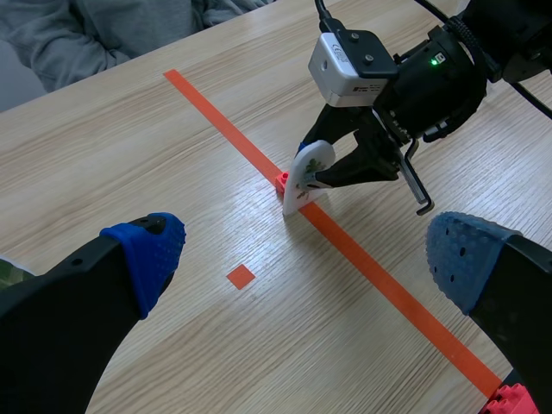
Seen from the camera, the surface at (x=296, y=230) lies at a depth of 35.0 cm.
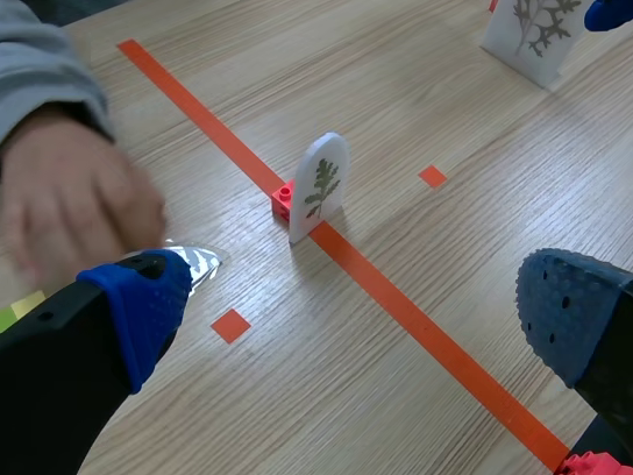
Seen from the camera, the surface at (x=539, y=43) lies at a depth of 46.4 cm.
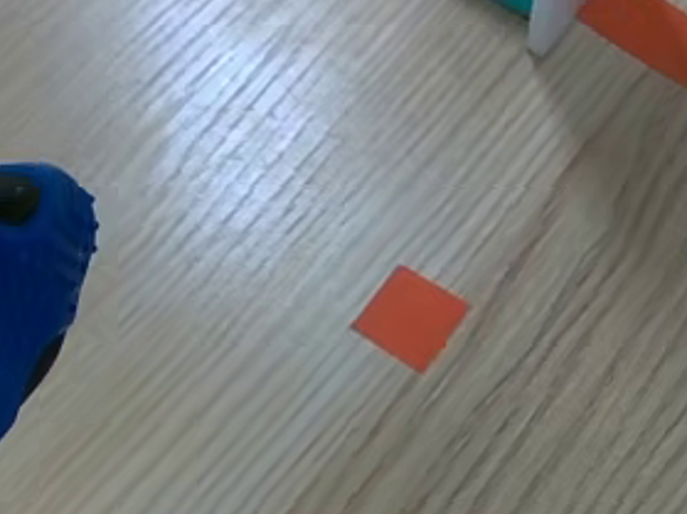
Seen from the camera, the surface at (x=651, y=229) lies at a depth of 23.1 cm.
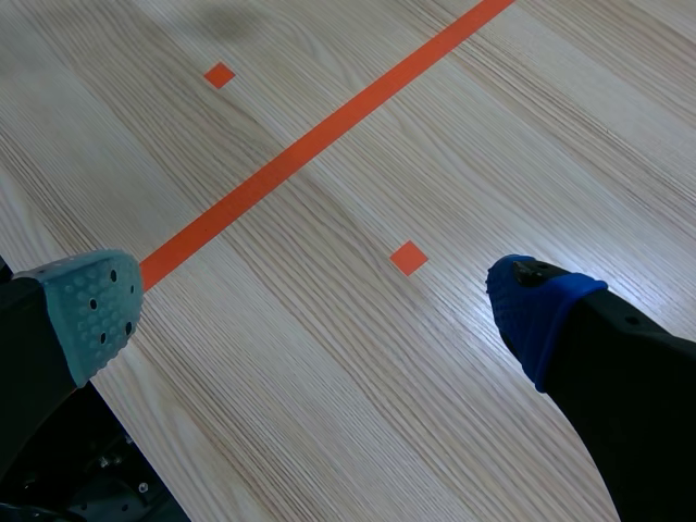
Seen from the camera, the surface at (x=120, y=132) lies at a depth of 33.1 cm.
